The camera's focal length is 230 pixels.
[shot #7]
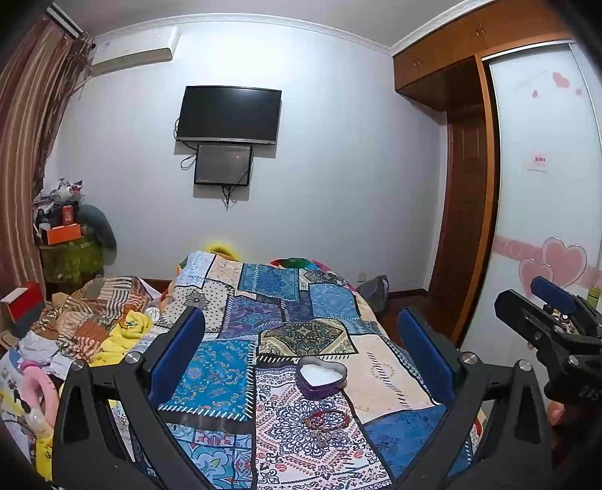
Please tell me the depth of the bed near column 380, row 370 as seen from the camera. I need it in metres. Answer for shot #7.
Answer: 0.43
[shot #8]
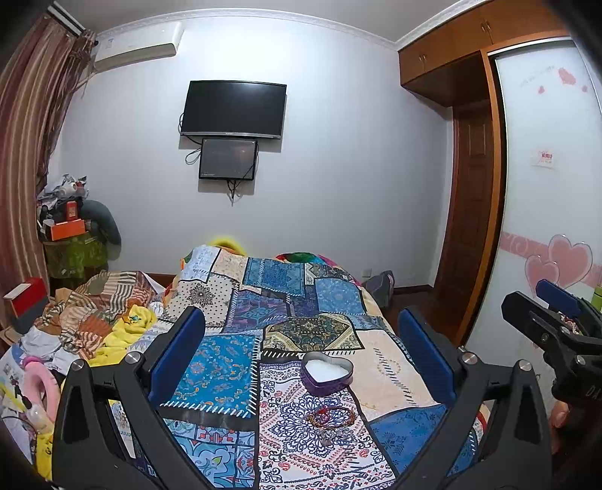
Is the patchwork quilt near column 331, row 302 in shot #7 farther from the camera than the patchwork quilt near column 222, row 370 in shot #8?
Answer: yes
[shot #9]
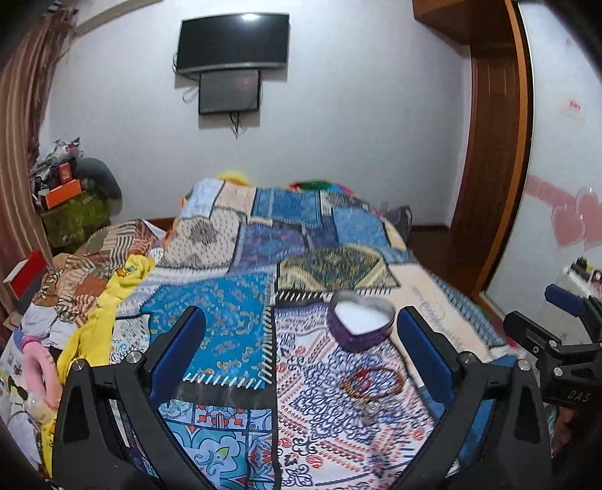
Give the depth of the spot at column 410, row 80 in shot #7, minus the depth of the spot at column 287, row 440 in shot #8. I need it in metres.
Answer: 1.23
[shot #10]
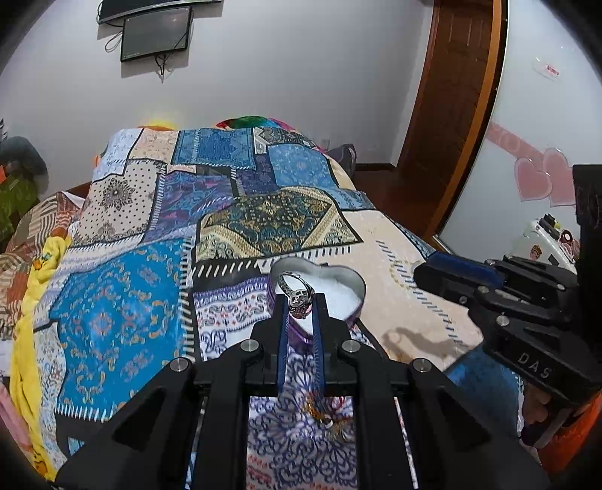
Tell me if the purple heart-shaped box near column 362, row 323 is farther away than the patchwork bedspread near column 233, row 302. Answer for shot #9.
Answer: no
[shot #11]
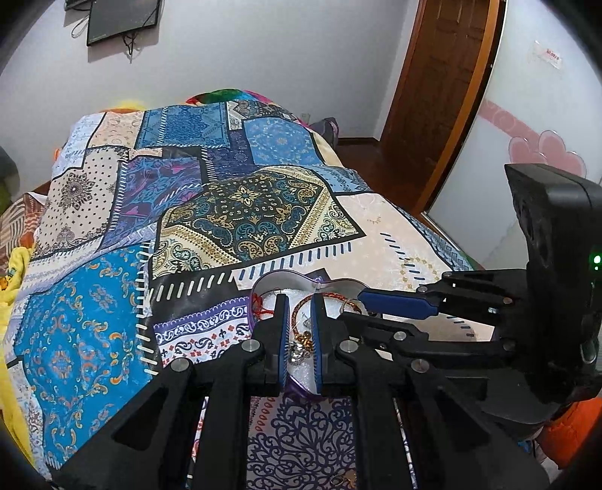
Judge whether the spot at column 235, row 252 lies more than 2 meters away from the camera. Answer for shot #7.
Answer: no
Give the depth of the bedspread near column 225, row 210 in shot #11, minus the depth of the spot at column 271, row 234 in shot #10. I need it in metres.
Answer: -0.07
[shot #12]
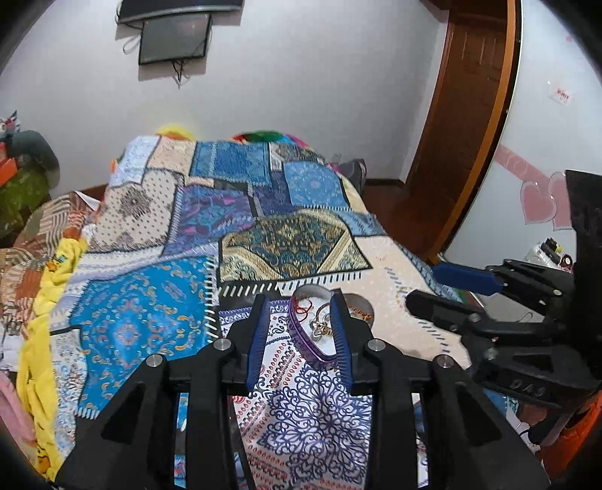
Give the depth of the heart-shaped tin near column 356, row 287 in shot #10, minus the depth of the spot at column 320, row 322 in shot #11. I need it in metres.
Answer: 0.14
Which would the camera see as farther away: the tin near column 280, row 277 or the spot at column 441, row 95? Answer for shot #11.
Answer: spot at column 441, row 95
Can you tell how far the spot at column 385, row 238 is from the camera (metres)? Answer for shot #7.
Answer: 2.00
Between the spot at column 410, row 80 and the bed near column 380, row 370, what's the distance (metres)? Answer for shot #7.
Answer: 2.13
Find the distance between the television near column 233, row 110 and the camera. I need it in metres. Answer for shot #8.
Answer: 1.37
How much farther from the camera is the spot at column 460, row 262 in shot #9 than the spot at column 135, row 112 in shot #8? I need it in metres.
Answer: 0.46
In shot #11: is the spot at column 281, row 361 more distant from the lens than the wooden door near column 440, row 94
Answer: no
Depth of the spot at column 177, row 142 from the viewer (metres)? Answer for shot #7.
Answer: 1.40
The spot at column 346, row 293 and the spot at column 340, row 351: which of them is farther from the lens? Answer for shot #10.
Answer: spot at column 346, row 293
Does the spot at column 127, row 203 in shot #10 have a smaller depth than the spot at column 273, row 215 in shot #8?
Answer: yes
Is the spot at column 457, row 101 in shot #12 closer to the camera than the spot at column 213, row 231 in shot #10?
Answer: no
